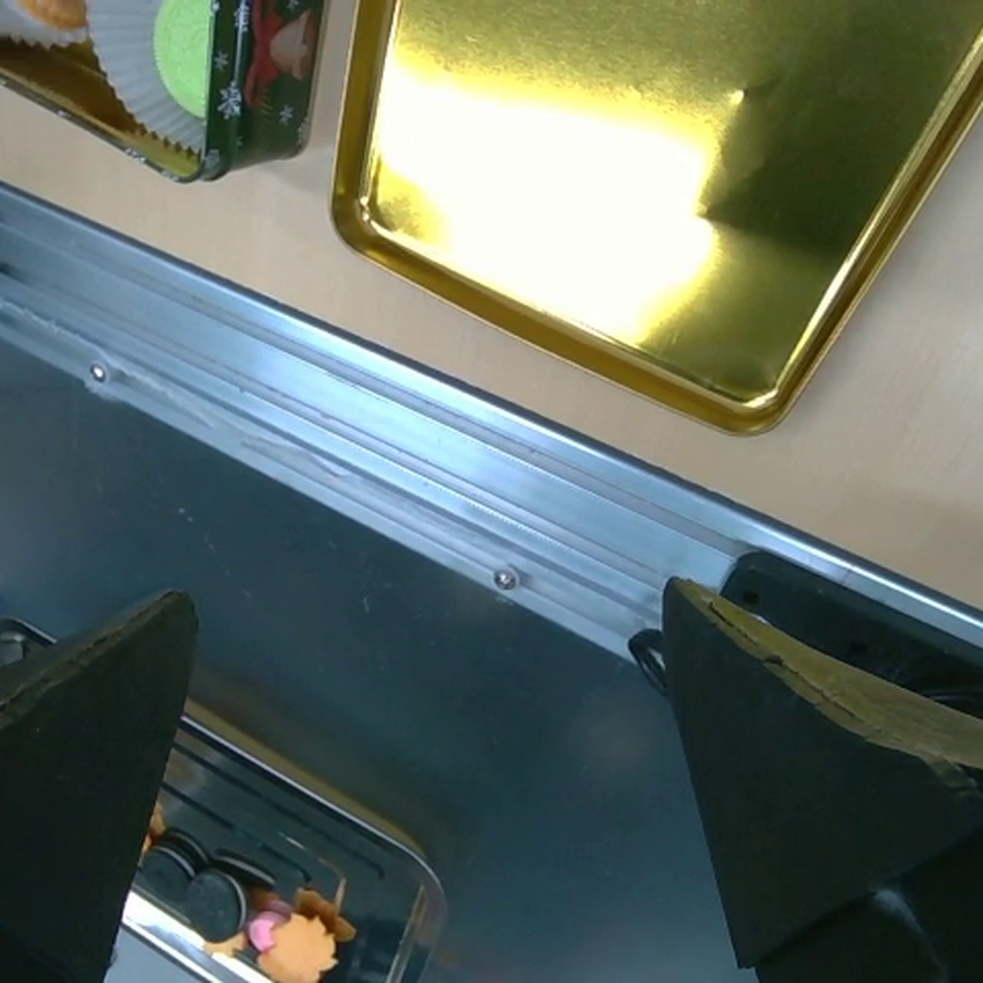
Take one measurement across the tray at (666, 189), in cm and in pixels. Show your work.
Physical size ~ 18.9 cm
Edges: (334, 216), (910, 216)
Apparent size = 910 - 334 = 576 px
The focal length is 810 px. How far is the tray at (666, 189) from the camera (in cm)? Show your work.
Depth = focal length * physical size / apparent size = 810 * 18.9 / 576 = 26.6 cm
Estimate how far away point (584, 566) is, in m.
0.336
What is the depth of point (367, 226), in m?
0.302
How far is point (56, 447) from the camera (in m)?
0.480
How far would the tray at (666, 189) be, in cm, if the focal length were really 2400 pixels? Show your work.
Depth = focal length * physical size / apparent size = 2400 * 18.9 / 576 = 78.8 cm
